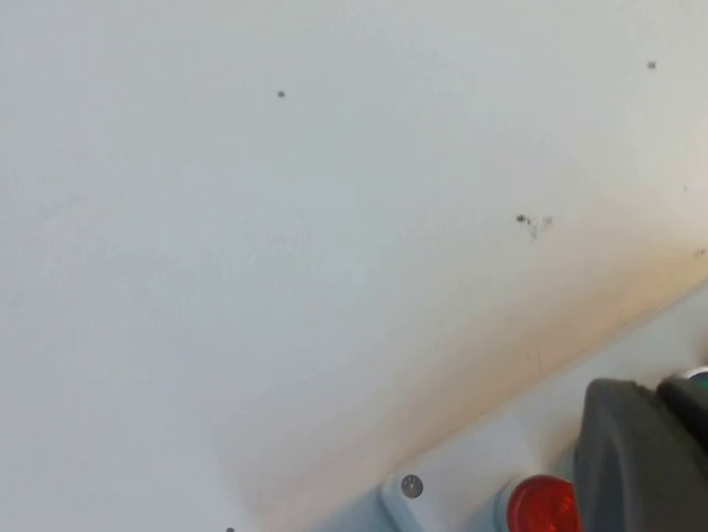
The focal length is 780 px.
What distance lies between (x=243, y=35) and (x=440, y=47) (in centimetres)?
9.6

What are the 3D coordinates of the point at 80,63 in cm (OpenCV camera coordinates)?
(-13.0, -9.6, 37.4)

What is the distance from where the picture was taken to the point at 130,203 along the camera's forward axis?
35.6 cm

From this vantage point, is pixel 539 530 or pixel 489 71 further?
pixel 489 71

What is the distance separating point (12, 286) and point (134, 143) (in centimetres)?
8.4

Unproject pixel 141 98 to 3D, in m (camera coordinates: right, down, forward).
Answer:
(-0.100, -0.079, 0.371)

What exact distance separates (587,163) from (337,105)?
0.398 feet

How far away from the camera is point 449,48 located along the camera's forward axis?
386 millimetres

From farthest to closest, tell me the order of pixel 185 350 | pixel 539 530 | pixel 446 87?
pixel 446 87, pixel 185 350, pixel 539 530

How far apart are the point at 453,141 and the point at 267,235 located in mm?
99

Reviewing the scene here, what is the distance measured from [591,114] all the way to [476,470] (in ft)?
0.657

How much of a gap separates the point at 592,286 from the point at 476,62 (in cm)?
12.3

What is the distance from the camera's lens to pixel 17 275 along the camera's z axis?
1.133 feet

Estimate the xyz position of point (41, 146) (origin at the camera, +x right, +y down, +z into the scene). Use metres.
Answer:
(-0.144, -0.055, 0.363)

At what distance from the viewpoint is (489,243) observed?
357mm

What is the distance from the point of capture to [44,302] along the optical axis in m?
0.342

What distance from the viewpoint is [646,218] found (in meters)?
0.364

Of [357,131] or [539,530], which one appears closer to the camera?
[539,530]

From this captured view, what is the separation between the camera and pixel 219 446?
1.068 ft

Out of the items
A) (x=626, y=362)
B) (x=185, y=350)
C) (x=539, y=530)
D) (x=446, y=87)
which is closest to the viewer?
(x=539, y=530)

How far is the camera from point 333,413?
0.331 meters

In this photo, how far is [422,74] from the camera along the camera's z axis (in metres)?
0.381

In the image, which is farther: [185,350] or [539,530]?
[185,350]
